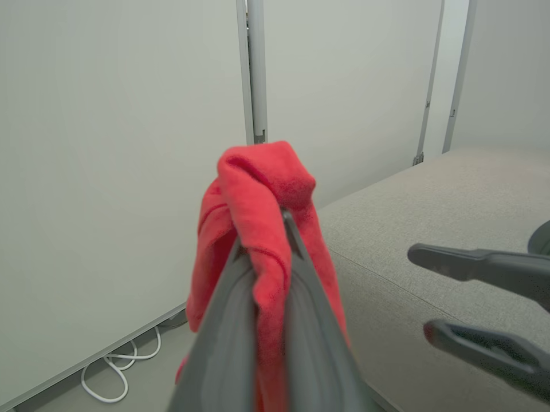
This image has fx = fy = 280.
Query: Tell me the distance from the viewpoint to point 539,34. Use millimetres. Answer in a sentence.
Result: Point 539,34 appears at a camera distance of 920 millimetres.
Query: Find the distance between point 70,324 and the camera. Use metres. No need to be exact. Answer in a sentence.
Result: The depth of point 70,324 is 0.60 metres.
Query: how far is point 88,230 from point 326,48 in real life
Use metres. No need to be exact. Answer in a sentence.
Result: From point 326,48 to point 88,230 it is 0.81 metres.
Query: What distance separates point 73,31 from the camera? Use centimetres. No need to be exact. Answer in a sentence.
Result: In this image, the depth of point 73,31 is roughly 45 centimetres.
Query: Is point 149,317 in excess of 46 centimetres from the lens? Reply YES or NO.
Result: YES.
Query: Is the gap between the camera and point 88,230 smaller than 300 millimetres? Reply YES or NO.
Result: NO.
